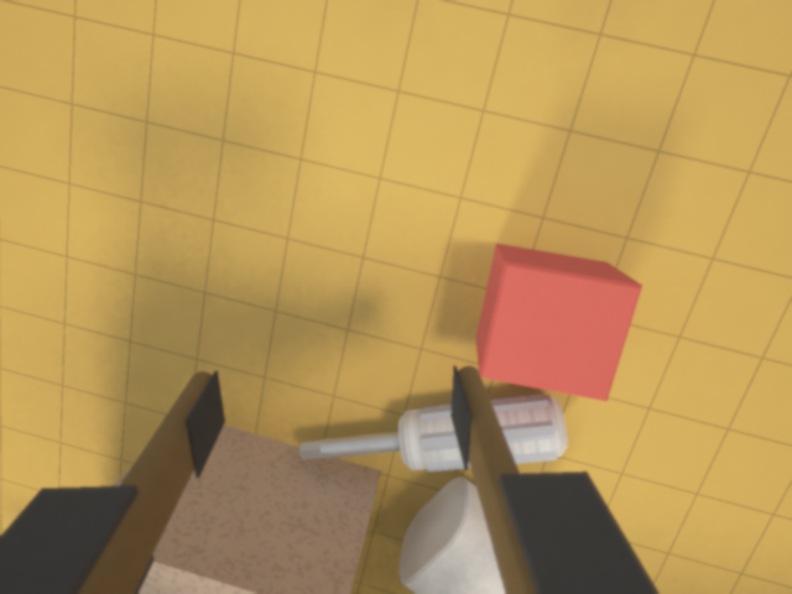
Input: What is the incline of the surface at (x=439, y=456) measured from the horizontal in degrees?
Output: 8
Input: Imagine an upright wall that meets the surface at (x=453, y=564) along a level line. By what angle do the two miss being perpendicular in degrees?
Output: 1
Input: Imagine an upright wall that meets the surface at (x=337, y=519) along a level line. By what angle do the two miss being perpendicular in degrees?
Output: 90
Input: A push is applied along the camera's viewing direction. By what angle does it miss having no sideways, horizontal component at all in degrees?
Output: 17
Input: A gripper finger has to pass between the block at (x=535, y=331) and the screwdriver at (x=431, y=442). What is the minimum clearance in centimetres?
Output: 1.4
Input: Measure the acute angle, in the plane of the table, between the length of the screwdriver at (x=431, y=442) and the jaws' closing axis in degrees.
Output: 11
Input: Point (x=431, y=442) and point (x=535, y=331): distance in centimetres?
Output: 6.5
